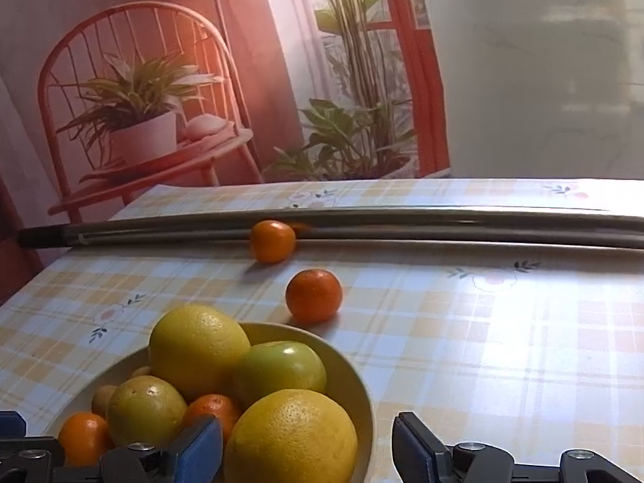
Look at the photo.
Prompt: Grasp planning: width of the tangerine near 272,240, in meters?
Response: Approximately 0.037 m.

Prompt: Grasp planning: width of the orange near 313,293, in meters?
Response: Approximately 0.038 m.

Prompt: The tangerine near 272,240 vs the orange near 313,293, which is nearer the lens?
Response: It's the orange.

